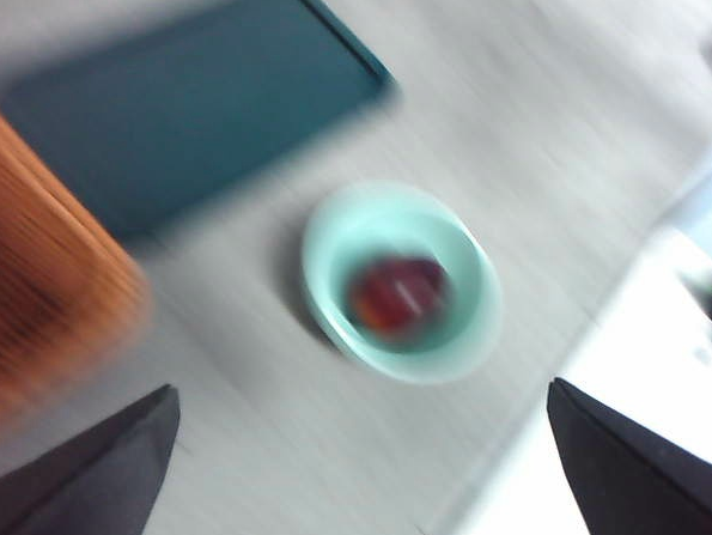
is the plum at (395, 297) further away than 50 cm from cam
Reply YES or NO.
NO
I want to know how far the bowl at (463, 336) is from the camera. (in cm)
34.5 cm
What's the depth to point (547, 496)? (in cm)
36.6 cm
